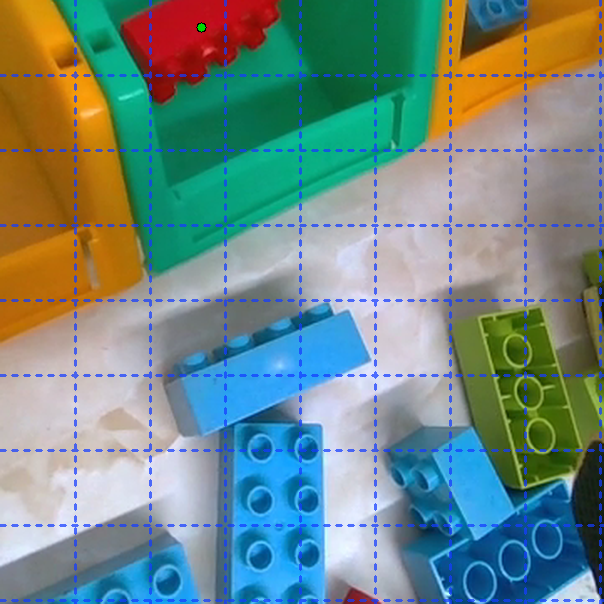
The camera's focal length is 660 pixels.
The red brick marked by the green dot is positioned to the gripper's left.
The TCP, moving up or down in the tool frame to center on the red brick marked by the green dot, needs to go three centimetres up.
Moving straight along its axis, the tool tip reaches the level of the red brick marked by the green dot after seventeen centimetres.
